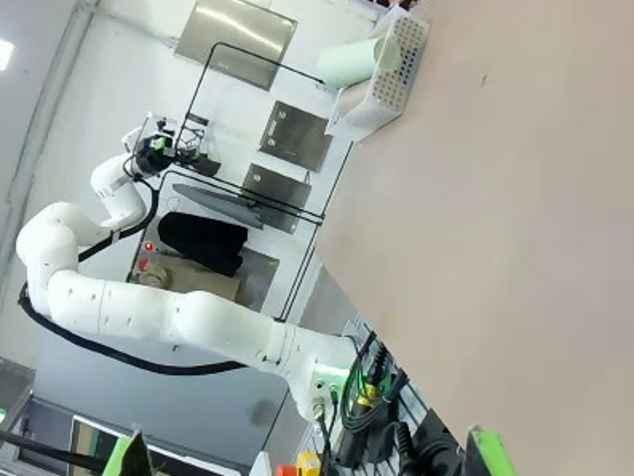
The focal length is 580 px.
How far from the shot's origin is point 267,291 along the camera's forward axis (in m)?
4.292

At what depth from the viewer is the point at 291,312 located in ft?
14.256

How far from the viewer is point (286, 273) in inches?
168.70

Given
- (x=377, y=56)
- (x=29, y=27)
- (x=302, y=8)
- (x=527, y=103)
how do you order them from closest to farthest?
(x=527, y=103) < (x=377, y=56) < (x=29, y=27) < (x=302, y=8)

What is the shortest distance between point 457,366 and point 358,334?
647 millimetres

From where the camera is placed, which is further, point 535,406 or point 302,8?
point 302,8

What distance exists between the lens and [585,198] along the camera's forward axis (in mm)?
424

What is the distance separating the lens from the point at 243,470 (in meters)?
4.387

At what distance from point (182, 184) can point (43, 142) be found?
106.1cm

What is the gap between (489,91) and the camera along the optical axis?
669 mm

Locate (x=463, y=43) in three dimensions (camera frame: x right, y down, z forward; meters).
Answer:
(0.219, -0.291, 0.817)

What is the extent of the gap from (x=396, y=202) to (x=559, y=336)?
48.9 cm

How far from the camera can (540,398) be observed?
1.288 feet

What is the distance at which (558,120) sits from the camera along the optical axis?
0.500 meters

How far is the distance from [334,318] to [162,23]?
236.9cm

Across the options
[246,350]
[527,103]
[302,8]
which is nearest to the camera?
[527,103]

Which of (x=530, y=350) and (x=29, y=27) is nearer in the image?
(x=530, y=350)

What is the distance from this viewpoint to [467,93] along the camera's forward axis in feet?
2.436

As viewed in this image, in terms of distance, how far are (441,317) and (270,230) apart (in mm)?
3648

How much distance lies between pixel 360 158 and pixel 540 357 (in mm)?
819

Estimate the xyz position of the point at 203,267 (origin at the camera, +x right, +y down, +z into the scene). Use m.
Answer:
(-0.820, 0.211, 4.140)

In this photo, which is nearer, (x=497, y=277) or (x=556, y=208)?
(x=556, y=208)

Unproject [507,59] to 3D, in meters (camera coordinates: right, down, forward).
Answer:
(0.228, -0.216, 0.652)
